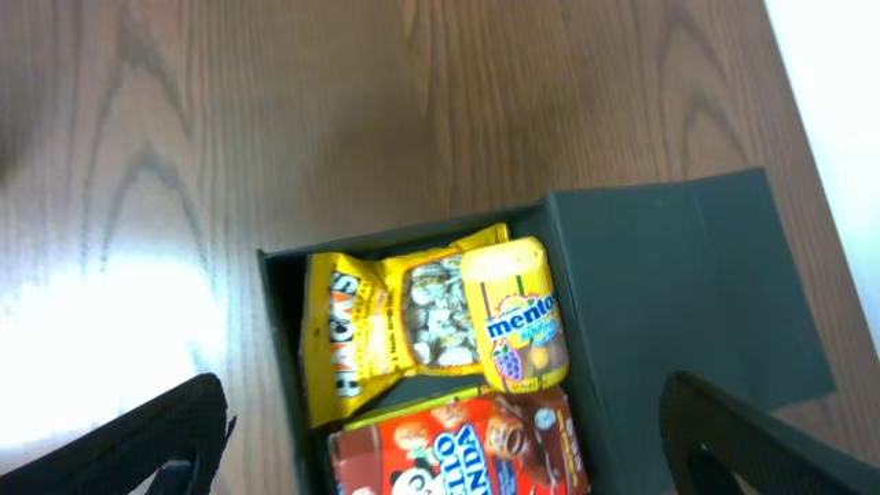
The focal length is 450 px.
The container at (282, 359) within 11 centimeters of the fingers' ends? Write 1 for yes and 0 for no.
0
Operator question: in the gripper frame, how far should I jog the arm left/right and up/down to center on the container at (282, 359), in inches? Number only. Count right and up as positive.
(-3.5, -3.7)
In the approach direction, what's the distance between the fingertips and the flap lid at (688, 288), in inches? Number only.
9.1
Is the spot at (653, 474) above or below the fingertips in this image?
below
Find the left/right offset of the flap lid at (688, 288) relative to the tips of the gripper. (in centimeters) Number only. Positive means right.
19.5
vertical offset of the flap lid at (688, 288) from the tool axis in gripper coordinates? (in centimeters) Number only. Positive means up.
-10.3
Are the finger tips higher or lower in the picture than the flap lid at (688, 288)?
lower
